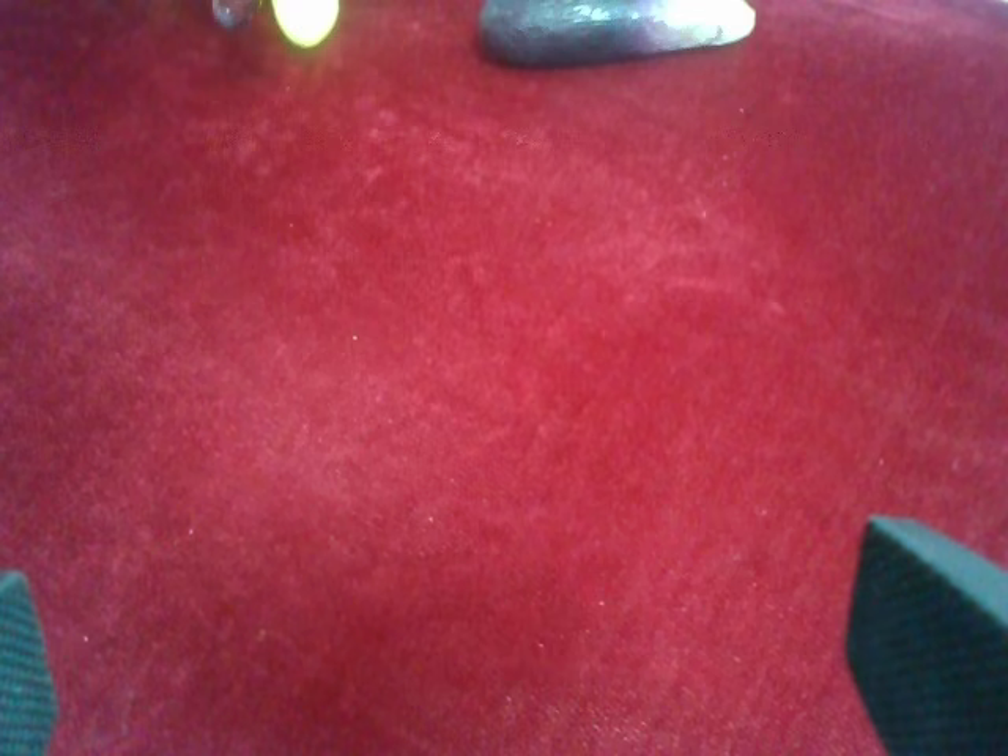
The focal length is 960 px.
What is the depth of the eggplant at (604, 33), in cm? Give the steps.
Physical size ≈ 15.3 cm
Edge pixels: (481, 33), (748, 33)
Apparent size = 748 − 481 = 267 px
Distance from the camera = focal length × physical size ÷ apparent size = 960 × 15.3 ÷ 267 = 55.0 cm
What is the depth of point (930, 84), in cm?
53.9
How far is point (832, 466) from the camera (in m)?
0.407
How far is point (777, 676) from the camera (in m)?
0.359
